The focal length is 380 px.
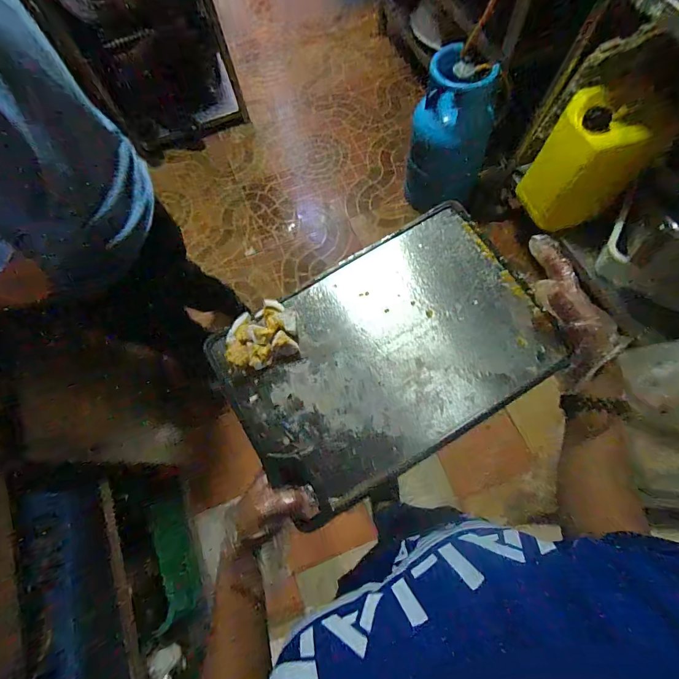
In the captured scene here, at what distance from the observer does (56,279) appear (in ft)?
1.738

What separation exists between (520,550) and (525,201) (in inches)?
52.71

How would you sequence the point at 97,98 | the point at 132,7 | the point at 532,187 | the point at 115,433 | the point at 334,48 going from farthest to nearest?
the point at 334,48 > the point at 97,98 > the point at 132,7 > the point at 532,187 > the point at 115,433

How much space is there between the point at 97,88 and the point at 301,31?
1.099 meters

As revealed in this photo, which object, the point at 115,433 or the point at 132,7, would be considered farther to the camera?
the point at 132,7

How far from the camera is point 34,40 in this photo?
1.561 ft

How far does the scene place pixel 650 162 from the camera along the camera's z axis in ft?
3.202

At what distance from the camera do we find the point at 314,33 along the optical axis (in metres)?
2.047

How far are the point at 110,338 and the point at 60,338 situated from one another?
0.275ft

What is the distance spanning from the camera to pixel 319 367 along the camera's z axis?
0.417m

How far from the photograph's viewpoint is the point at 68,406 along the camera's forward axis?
0.537 m

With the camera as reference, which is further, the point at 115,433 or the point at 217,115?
the point at 217,115

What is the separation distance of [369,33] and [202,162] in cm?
108.7

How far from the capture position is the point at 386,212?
1599 mm

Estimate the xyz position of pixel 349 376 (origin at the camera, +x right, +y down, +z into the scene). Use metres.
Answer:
(0.010, 0.040, 0.415)

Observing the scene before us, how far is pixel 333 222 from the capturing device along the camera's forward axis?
5.387 ft

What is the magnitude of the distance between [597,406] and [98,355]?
0.678m

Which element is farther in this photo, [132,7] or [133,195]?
[132,7]

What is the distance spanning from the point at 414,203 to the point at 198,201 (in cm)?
96.2

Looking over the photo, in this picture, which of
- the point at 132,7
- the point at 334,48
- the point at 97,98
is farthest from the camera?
the point at 334,48

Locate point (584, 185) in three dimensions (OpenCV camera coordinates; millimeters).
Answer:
(738, -464, 1136)

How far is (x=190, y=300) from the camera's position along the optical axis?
1149 mm

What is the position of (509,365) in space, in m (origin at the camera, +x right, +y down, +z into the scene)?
(0.189, 0.029, 0.419)
